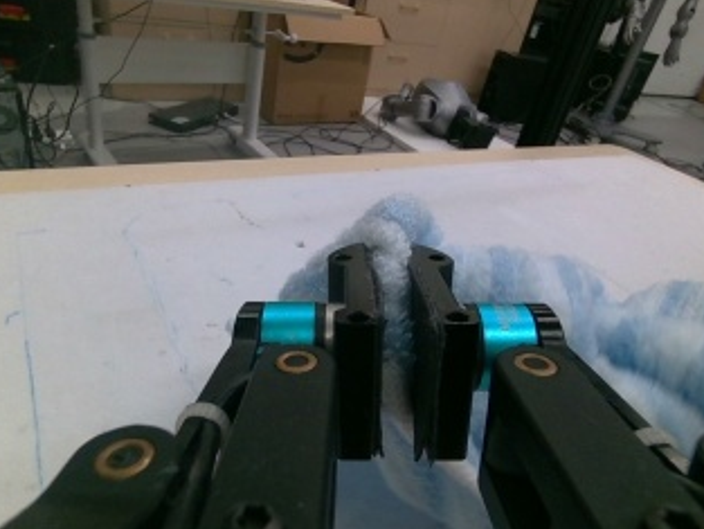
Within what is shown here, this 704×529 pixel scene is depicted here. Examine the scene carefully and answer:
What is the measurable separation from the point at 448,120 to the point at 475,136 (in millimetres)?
176

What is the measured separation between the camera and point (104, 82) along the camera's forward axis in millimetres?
1551

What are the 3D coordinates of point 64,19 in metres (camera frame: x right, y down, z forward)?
(-1.243, -1.059, 2.052)

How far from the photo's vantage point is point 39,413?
6.61 inches

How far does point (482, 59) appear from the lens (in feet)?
10.076

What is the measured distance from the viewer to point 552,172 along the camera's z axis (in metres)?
0.505

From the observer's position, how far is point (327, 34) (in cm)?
220.9

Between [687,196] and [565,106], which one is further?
[565,106]

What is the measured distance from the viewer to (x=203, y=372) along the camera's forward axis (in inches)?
7.81

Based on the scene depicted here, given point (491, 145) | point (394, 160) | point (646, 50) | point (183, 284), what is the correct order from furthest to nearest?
point (646, 50) → point (491, 145) → point (394, 160) → point (183, 284)

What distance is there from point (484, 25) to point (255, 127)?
5.805ft

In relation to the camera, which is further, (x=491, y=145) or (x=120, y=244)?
(x=491, y=145)

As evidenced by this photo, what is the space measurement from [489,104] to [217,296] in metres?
3.001

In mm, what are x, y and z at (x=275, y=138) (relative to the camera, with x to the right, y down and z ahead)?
(-343, -564, 2173)

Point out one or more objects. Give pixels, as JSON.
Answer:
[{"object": "towel", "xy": [648, 332]}]

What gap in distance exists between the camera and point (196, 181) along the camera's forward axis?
339mm

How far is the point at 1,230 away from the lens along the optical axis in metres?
0.251

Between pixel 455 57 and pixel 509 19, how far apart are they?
0.427 meters
